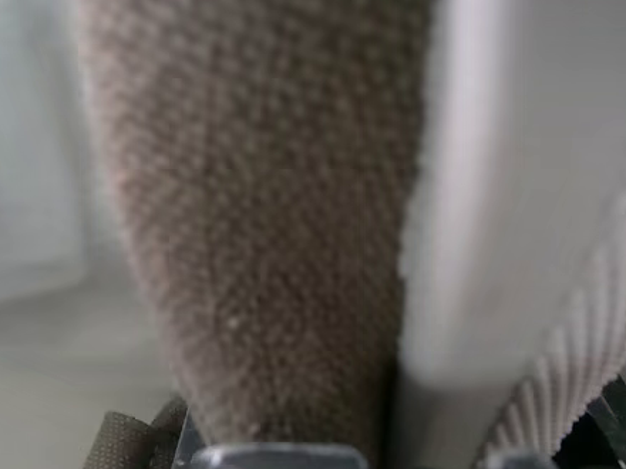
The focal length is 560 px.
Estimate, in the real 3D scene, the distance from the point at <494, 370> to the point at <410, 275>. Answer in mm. 15 millimeters
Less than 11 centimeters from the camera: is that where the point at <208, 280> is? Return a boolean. True
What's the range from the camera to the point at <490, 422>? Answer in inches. 2.6 inches
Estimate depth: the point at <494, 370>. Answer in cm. 6.3 centimeters
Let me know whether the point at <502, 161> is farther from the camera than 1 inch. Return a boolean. True
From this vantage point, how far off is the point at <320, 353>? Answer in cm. 6.4 centimeters
